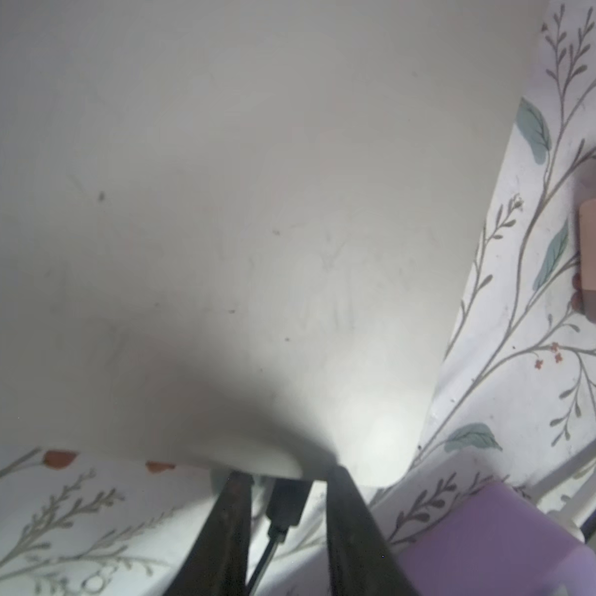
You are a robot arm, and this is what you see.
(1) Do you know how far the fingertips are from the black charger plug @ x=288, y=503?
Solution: 0.2 in
